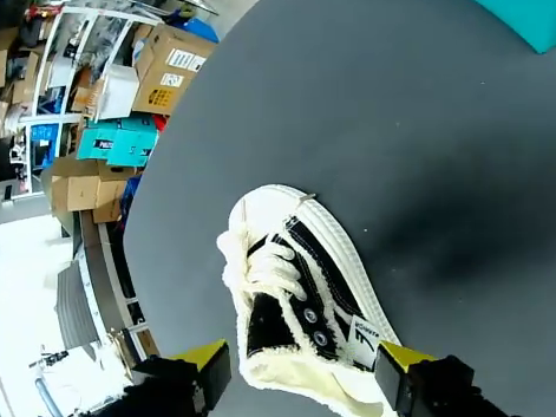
depth margin the point at (201, 297) over the shoe near (300, 291) (centimetres): 21.5
depth margin the point at (118, 242) over the point at (432, 219) (centimetres): 157.8
depth margin the point at (131, 235) over the point at (293, 164) (centimetres): 34.7
depth margin the point at (100, 235) over the point at (275, 135) (centimetres): 136.0
the shoe near (300, 291) to the point at (100, 235) dist (centimetres): 207.2
Distance (the point at (131, 235), the point at (118, 242)) (centimetres): 148.1
